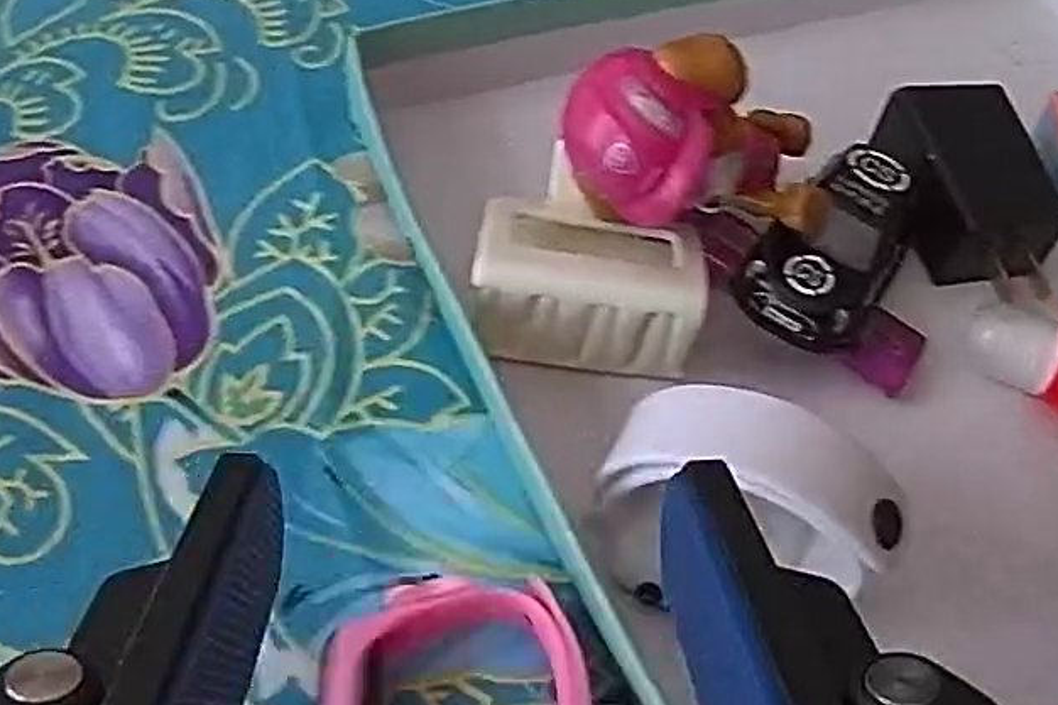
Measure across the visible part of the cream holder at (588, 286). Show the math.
Real size ≈ 5.1 cm
Edges: (477, 241), (708, 297)
Size in pixels = sqrt((708 - 477)^2 + (297 - 241)^2) = 238 px
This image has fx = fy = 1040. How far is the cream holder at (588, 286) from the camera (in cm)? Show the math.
Depth = focal length * real size / size in pixels = 1040 * 5.1 / 238 = 22.3 cm
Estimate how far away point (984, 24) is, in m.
0.35
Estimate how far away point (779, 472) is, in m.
0.17
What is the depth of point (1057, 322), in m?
0.23
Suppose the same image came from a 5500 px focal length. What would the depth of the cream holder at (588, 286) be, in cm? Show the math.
Depth = focal length * real size / size in pixels = 5500 * 5.1 / 238 = 117.9 cm
